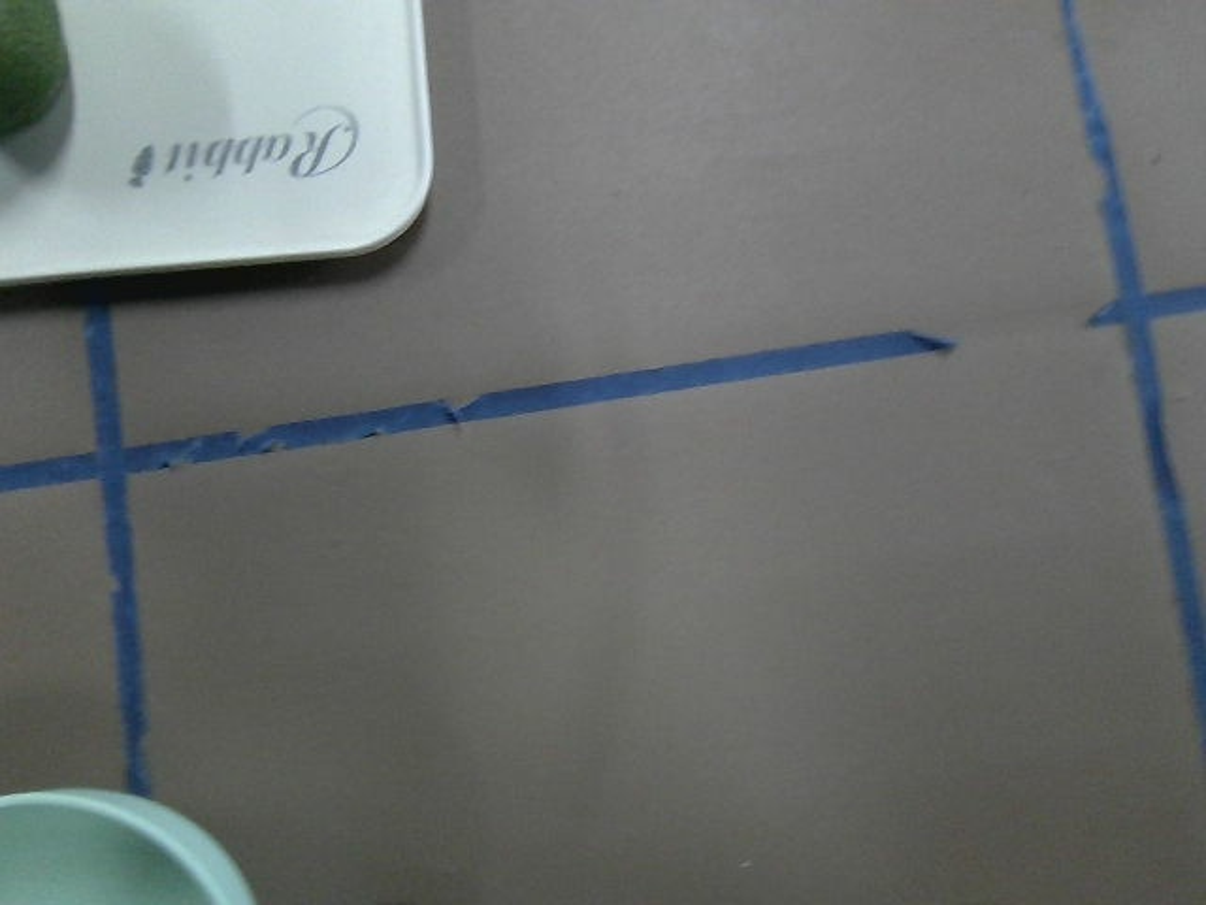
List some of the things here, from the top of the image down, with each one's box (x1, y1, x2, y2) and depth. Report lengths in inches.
- blue tape: [1063, 0, 1206, 747]; 13.6 in
- green round object: [0, 0, 68, 136]; 12.4 in
- white tray: [0, 0, 432, 285]; 13.4 in
- blue tape: [85, 302, 151, 796]; 13.0 in
- blue tape: [0, 332, 953, 494]; 13.4 in

